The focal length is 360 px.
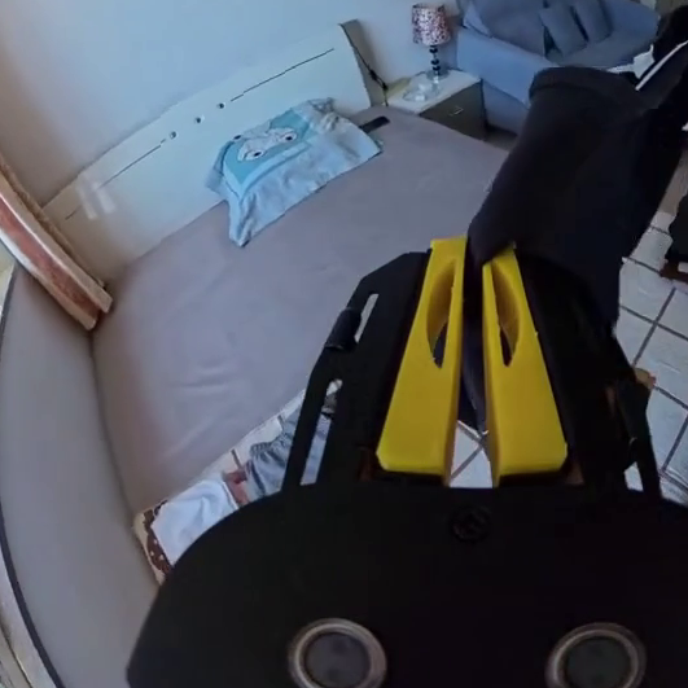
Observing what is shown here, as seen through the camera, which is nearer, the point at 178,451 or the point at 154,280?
the point at 178,451

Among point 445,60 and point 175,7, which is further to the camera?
point 445,60

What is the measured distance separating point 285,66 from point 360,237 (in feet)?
4.012

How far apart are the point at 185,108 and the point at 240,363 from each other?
4.562 feet

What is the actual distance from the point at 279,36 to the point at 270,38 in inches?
2.18

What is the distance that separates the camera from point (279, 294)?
1376mm

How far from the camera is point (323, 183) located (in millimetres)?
1635

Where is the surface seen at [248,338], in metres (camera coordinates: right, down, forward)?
(-0.341, -0.008, 1.322)

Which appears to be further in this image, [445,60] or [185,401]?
[445,60]

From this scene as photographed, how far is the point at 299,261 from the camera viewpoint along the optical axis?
56.13 inches

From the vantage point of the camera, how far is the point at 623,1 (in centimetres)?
163.9

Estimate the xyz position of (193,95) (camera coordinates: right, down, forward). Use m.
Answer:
(-0.895, -1.215, 1.605)

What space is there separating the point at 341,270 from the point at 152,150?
1316mm

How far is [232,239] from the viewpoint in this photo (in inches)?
65.19

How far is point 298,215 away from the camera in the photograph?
1.579m

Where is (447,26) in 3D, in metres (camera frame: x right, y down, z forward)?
(0.553, -2.033, 1.689)

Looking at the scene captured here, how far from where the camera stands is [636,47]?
64.24 inches

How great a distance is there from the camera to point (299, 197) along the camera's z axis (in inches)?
64.21

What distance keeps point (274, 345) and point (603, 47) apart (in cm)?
337.3

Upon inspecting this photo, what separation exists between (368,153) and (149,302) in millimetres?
1279

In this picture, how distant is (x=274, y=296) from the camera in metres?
1.383
